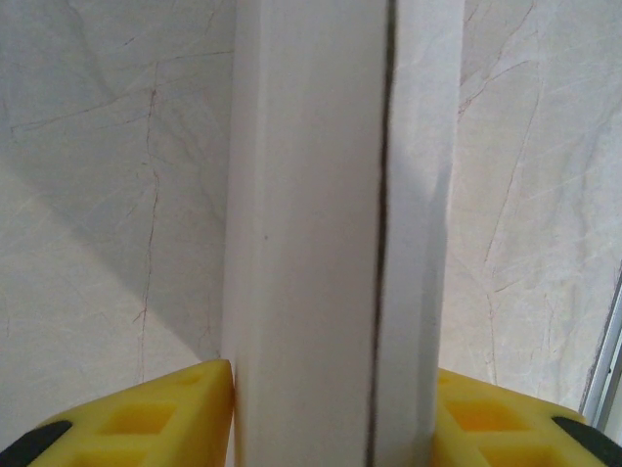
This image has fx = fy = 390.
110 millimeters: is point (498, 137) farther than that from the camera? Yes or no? yes
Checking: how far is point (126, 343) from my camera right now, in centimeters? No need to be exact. It's 17 centimeters away.
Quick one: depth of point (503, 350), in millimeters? Approximately 215 millimeters.
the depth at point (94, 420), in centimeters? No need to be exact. 6 centimeters from the camera.
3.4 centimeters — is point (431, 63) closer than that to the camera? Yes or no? no
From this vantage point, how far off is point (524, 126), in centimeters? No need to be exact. Maybe 21 centimeters.
